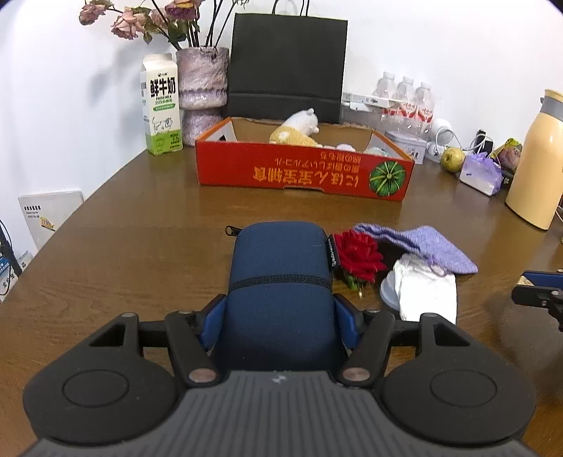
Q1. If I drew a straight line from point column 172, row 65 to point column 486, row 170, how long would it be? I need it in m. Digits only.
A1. 0.751

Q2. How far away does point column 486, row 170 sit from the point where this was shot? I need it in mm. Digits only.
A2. 464

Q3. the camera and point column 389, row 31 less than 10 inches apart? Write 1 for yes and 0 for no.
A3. 0

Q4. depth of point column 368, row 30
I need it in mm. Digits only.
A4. 514

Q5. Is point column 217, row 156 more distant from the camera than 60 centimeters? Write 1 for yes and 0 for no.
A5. 0

